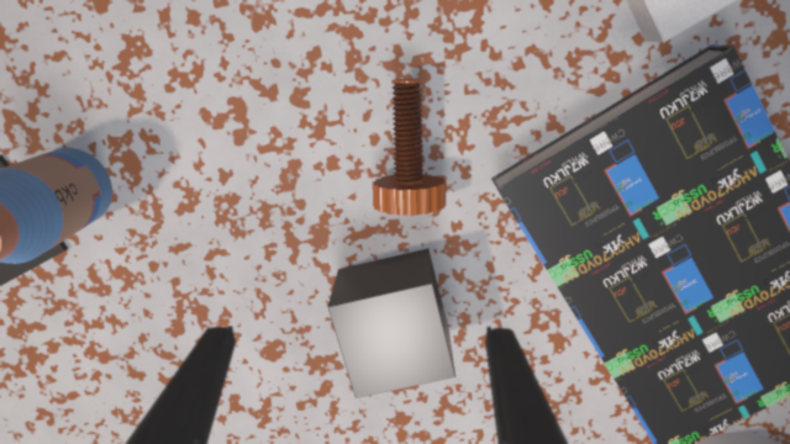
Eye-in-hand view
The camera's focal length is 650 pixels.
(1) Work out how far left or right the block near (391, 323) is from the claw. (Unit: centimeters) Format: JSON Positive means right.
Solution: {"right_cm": 0.4}
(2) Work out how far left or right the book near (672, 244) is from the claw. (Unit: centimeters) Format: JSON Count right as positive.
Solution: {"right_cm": 14.9}
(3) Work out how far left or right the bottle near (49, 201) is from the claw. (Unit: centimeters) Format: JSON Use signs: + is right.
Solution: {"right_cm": -15.5}
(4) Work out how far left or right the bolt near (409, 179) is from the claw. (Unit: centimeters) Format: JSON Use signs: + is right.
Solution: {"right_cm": 1.2}
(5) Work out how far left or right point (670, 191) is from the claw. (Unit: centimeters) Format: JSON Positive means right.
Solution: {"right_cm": 14.5}
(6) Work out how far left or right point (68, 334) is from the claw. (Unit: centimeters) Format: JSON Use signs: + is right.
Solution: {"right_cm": -19.0}
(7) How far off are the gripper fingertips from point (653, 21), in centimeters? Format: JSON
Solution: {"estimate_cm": 24.6}
